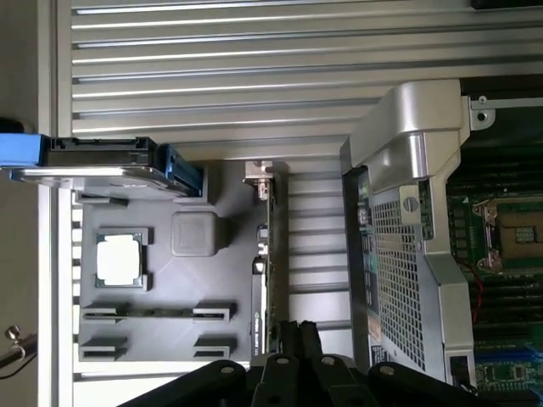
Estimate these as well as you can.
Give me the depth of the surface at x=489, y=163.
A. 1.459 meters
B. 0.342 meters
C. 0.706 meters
B. 0.342 meters
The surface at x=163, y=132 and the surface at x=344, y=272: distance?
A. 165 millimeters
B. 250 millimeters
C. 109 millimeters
B. 250 millimeters
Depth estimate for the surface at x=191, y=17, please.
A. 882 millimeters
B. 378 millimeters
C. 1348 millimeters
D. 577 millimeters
B. 378 millimeters
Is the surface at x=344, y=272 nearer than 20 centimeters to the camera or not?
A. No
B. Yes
A. No
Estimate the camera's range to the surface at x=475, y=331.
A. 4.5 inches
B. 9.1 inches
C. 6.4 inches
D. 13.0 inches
D. 13.0 inches
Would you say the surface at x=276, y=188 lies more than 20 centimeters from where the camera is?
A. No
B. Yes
B. Yes
